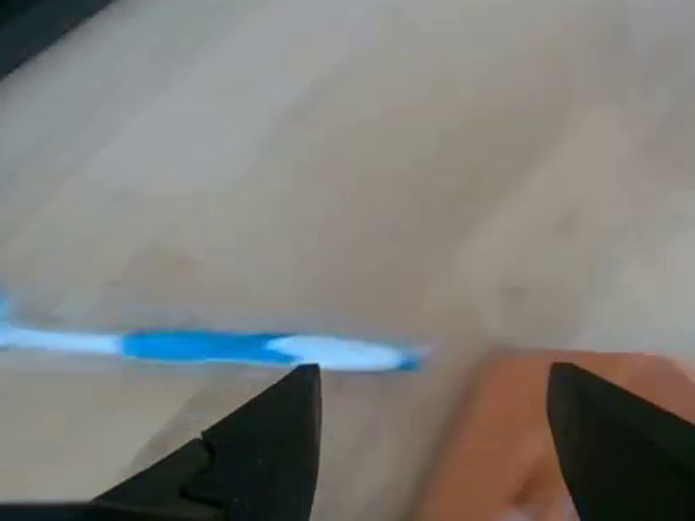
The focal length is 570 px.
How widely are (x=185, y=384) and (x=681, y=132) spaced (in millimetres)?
317

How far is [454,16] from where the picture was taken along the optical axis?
245 millimetres

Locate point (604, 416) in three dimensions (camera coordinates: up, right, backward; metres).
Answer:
(-0.023, 0.038, -0.080)

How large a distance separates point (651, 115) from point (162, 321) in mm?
287

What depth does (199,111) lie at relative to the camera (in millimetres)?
196

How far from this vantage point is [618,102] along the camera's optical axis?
30.5 cm

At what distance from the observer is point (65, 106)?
0.176 metres

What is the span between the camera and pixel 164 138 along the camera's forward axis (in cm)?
19.1

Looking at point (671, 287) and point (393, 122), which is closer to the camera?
point (393, 122)

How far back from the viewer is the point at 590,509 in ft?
0.283

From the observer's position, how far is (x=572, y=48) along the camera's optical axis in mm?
283

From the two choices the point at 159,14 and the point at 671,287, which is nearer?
the point at 159,14

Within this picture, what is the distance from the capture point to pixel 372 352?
0.231 m

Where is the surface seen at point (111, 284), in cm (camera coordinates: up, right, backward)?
(-0.8, -7.5, -18.6)

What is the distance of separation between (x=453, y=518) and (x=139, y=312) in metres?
0.147

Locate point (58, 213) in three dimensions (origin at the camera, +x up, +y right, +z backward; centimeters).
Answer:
(1.4, -8.7, -17.7)

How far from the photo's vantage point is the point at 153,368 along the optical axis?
0.194 metres

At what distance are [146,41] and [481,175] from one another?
0.485 ft

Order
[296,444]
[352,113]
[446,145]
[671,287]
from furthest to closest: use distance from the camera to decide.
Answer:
1. [671,287]
2. [446,145]
3. [352,113]
4. [296,444]

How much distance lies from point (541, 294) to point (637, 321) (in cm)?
8.8

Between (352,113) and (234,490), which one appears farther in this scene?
(352,113)

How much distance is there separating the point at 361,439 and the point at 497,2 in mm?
202

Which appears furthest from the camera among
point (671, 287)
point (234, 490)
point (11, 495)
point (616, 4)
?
point (671, 287)
